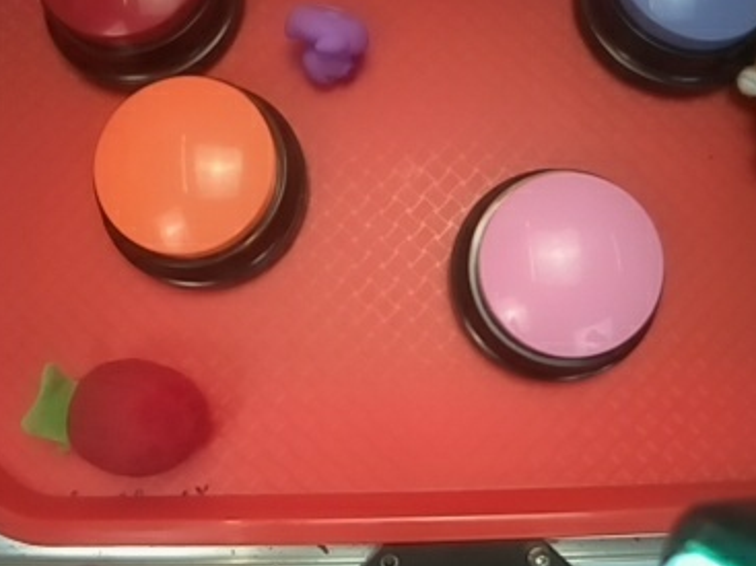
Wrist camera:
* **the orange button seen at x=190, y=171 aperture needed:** 3 in
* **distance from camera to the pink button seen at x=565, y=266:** 10 in
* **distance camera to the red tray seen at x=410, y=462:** 11 in
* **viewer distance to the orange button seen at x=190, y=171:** 10 in
